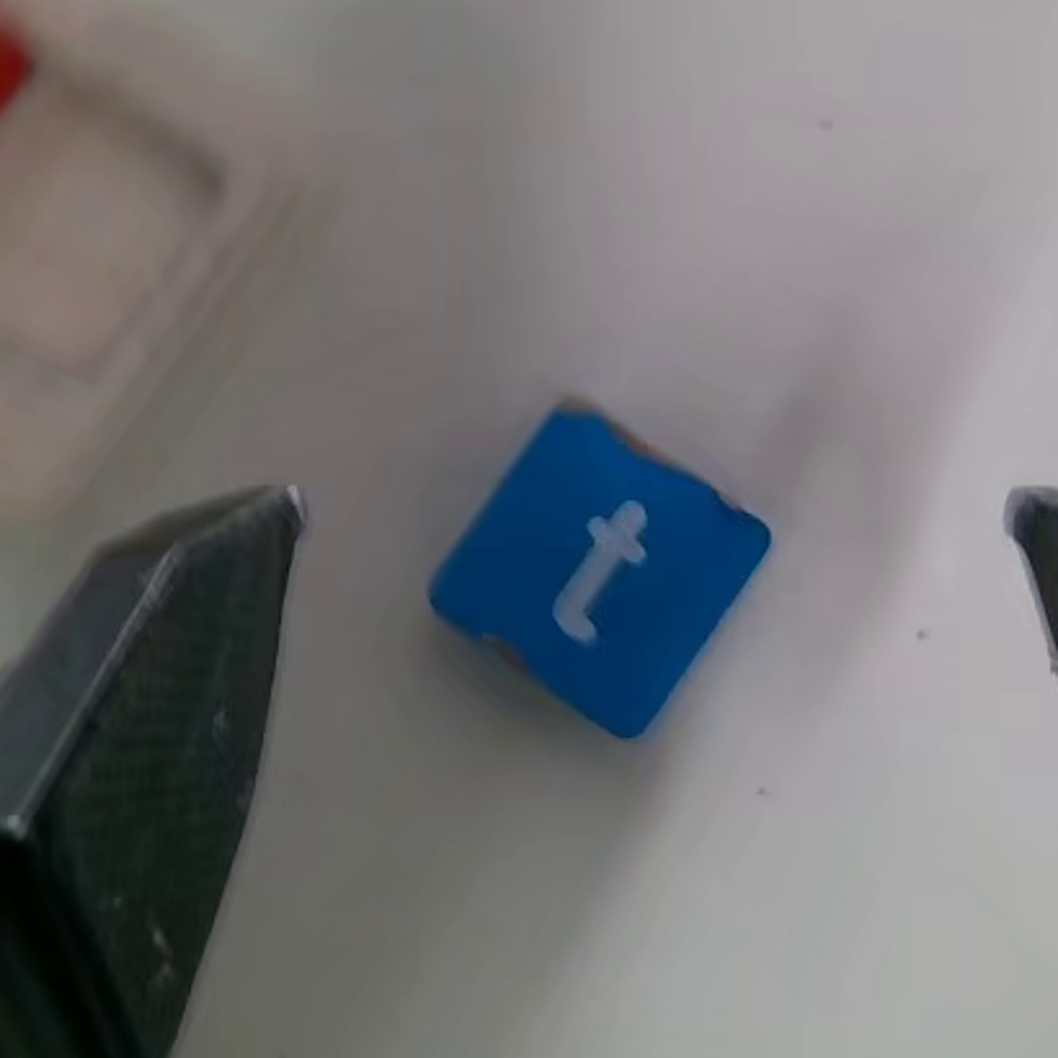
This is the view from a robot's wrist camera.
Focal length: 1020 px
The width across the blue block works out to 31 mm.
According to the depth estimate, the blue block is 121 mm from the camera.
